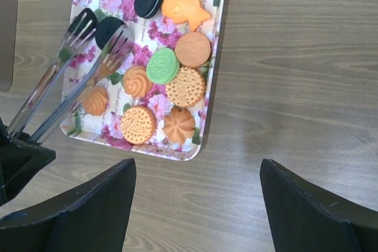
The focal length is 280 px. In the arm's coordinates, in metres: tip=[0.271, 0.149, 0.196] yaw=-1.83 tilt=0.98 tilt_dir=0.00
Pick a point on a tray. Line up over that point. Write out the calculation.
Tray: at (179, 154)
Where the gripper would land: (252, 161)
Offset right in the picture ~ -0.086 m
Offset up in the picture ~ 0.008 m
Picture right, in the arm's axes = (cos(yaw), sin(yaw)) = (cos(-1.83), sin(-1.83)) = (-0.256, -0.967)
Picture up, in the arm's axes = (-sin(yaw), cos(yaw)) = (0.967, -0.256)
Move = offset right * picture right + offset up * picture up = -0.086 * (-0.256, -0.967) + 0.008 * (0.967, -0.256) = (0.030, 0.081) m
Goal = tip + move = (0.271, 0.149) + (0.030, 0.081) = (0.301, 0.230) m
Distance to move = sqrt(0.030**2 + 0.081**2) = 0.086 m
Lined up already (within 0.02 m)? 0.086 >= 0.02, so no
